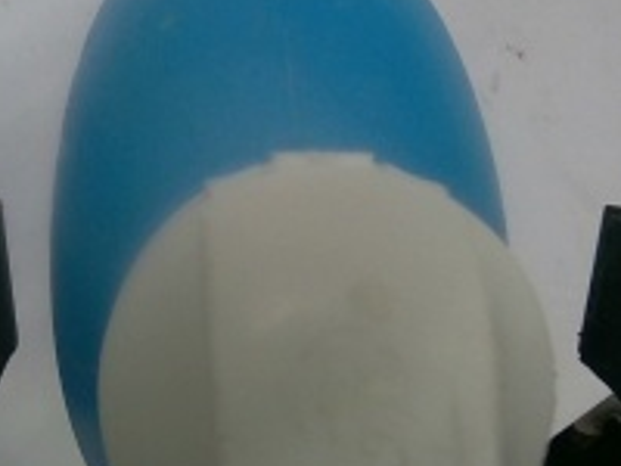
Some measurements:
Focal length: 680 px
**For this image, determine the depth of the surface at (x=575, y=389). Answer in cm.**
25.8

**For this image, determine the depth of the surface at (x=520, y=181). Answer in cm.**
24.8

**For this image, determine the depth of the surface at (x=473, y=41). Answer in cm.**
24.0

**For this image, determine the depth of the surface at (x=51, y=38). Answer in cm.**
21.7

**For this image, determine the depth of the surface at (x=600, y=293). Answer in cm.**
9.9

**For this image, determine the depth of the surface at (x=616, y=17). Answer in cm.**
24.7

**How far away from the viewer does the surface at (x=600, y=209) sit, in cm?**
25.4

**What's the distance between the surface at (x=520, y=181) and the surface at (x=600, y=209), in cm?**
3.1

